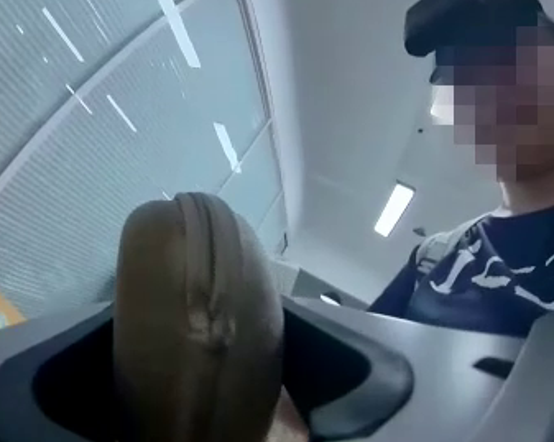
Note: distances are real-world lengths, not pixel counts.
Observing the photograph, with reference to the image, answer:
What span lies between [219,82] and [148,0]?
593 millimetres

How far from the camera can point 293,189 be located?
3.460 metres

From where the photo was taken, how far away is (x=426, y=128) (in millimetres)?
2704

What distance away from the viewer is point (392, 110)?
104.79 inches

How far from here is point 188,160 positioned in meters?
1.229

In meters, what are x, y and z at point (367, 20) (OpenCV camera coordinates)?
(0.968, -1.792, 1.924)

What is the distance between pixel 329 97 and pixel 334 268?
3421 millimetres

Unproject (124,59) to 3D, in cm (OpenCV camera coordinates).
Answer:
(-51.4, -57.3, 64.6)

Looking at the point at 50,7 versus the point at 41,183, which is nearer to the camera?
the point at 50,7

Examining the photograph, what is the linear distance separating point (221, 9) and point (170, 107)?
1.911 ft

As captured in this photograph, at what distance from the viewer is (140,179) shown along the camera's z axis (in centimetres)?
98.2

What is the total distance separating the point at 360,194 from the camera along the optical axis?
3821 mm

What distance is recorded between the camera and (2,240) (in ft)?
1.653

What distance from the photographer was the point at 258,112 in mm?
1711

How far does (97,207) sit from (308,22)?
2.206 meters

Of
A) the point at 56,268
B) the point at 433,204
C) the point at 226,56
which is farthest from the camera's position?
the point at 433,204

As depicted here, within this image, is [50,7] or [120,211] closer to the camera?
[50,7]

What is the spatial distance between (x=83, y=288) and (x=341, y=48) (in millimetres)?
2939

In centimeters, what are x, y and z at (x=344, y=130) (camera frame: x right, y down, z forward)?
(88.1, -110.1, 306.5)

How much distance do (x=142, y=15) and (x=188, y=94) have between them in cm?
42.6

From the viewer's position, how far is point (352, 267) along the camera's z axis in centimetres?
518.6

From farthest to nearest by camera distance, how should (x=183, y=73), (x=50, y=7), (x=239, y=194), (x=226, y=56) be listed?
(x=239, y=194) > (x=226, y=56) > (x=183, y=73) > (x=50, y=7)

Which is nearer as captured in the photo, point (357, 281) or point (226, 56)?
point (226, 56)
